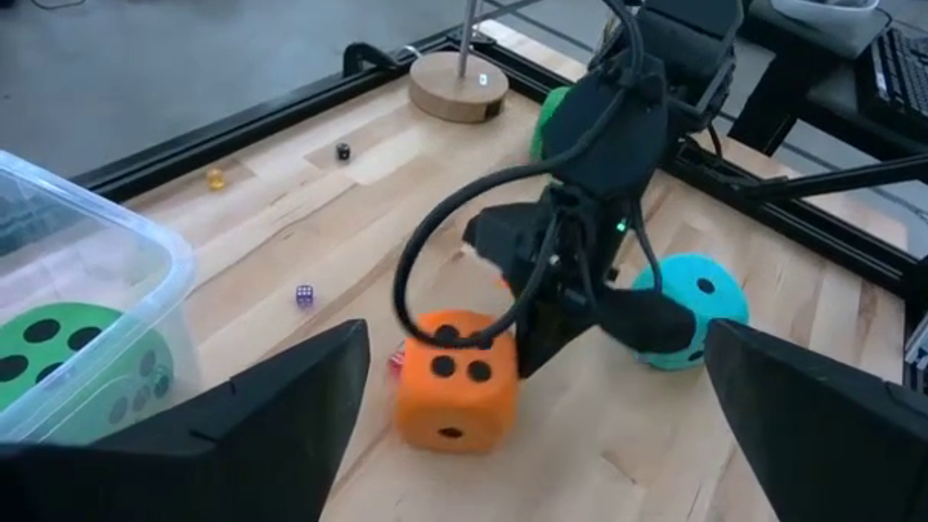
Seen from the camera, does reaching the teal die at (700, 284) from its right put the hand between the tiny purple die at (304, 290) and the teal die at (700, 284)?
A: no B: yes
A
A horizontal scan of the image sees the tiny purple die at (304, 290) before the teal die at (700, 284). At which edge, left or right, does the scan finish?
A: right B: left
A
